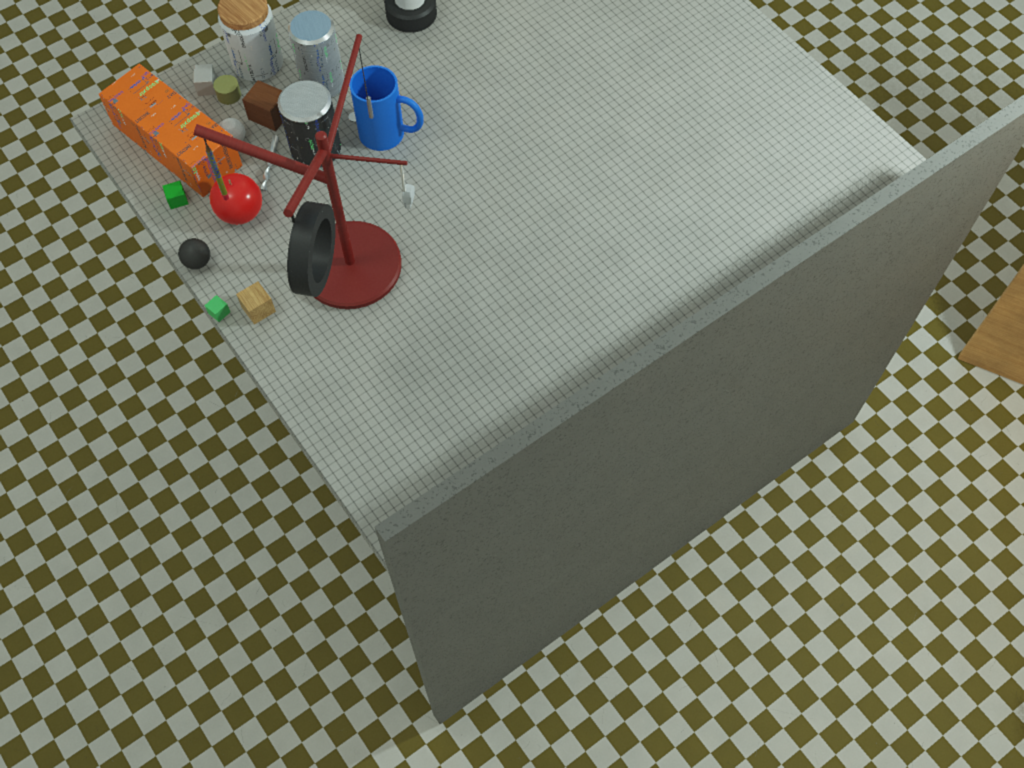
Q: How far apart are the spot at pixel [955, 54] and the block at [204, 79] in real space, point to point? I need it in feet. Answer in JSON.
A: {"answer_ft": 6.1}
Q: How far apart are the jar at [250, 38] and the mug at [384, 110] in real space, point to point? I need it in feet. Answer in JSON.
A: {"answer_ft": 0.8}
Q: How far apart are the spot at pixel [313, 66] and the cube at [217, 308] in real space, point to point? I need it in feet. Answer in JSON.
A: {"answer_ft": 1.3}
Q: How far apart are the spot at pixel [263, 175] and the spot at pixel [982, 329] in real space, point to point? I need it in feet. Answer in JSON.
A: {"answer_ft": 4.6}
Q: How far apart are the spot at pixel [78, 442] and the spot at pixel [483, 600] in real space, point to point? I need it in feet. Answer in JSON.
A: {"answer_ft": 3.6}
